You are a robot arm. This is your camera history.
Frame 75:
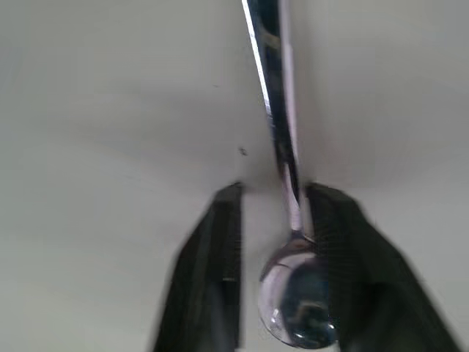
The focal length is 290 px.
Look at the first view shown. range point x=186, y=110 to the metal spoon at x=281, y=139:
1.4 in.
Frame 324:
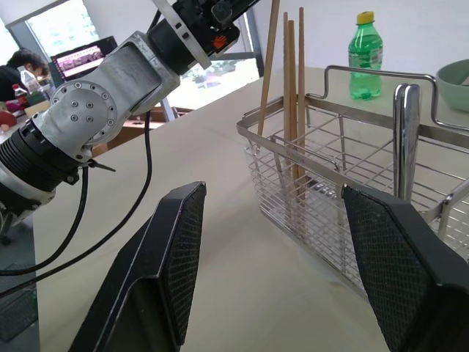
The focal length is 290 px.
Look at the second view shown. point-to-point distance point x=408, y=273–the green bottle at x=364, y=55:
24.8 in.
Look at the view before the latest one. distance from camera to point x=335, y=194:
3.3 in.
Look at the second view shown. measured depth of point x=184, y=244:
2.8 in.
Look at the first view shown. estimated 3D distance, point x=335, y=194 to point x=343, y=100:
1.3 in.
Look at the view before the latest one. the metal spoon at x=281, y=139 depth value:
3.3 in.
